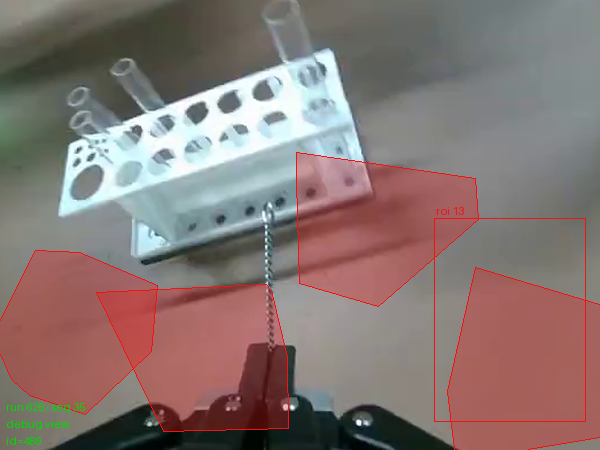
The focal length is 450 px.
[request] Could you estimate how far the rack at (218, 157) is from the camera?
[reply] Approx. 29.9 cm.
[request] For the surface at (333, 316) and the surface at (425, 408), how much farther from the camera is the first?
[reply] Approx. 4.4 cm.
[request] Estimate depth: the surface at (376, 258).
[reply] Approx. 33.6 cm.
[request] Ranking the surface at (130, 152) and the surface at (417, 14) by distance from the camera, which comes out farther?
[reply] The surface at (417, 14).
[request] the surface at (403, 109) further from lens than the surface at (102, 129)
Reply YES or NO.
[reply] YES.
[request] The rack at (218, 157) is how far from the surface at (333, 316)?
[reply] Approx. 14.0 cm.
